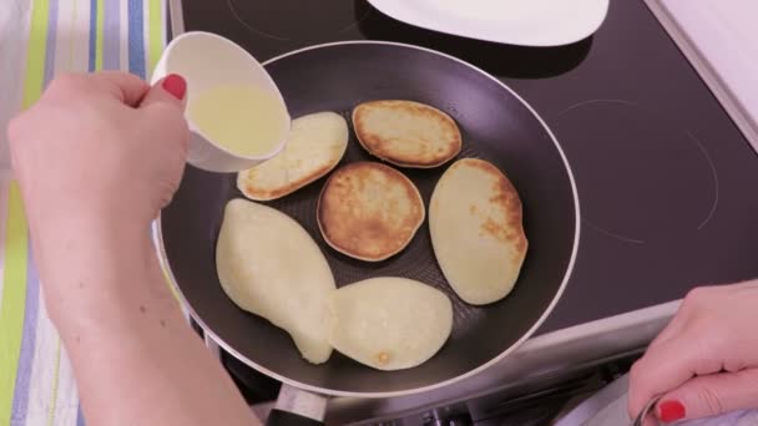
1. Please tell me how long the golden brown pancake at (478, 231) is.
About 3.8 inches
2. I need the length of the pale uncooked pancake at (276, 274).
About 4.5 inches
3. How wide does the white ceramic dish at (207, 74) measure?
About 3.5 inches
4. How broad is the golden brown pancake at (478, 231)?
About 2.4 inches
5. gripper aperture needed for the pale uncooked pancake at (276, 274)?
About 2.4 inches
